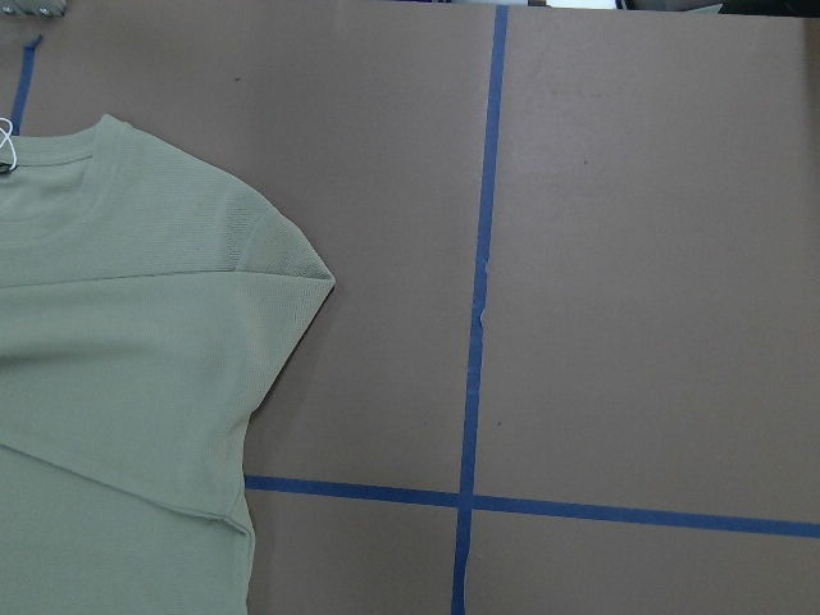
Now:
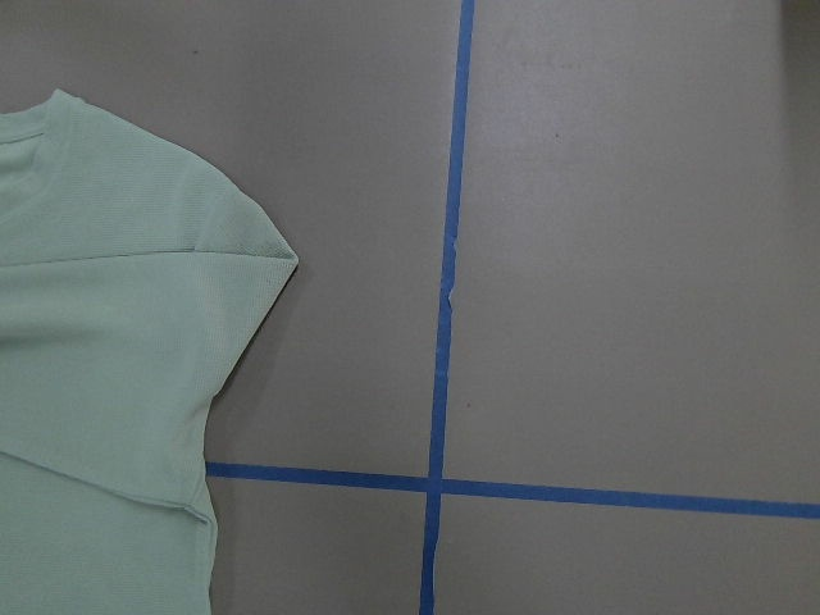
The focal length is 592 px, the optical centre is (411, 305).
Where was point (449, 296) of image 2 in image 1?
[480, 317]
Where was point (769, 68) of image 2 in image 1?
[793, 99]
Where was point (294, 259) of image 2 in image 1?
[330, 280]
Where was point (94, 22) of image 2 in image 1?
[140, 50]
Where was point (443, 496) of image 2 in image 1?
[474, 512]
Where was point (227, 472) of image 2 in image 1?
[265, 485]
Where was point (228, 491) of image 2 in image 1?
[266, 503]
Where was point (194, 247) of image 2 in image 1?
[235, 267]
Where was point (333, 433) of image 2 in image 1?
[368, 449]
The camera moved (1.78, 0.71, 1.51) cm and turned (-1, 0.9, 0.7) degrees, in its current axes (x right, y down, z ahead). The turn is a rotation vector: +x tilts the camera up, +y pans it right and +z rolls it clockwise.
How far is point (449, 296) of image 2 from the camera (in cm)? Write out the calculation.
Same point in image 1: (480, 317)
Lens distortion: small
Without the rotation = (480, 317) rotated by (1, -0.9, -0.7) degrees = (471, 306)
Disparity in x = 471 - 449 = 22 px
Pixels from centre = 471 - 411 = 60 px
Depth = (focal length * move right - pixels from centre * move ahead) / disparity = (592 * 1.78 - 60 * 1.51) / 22 = (1053.76 - 90.6) / 22 = 963.16 / 22 = 43.8 cm
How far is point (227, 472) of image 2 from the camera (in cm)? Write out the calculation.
Same point in image 1: (265, 485)
Lens distortion: small
Without the rotation = (265, 485) rotated by (1, -0.9, -0.7) degrees = (258, 476)
Disparity in x = 258 - 227 = 31 px
Pixels from centre = 258 - 411 = -153 px
Depth = (focal length * move right - pixels from centre * move ahead) / disparity = (592 * 1.78 - (-153) * 1.51) / 31 = (1053.76 - (-231.03)) / 31 = 1284.79 / 31 = 41.4 cm
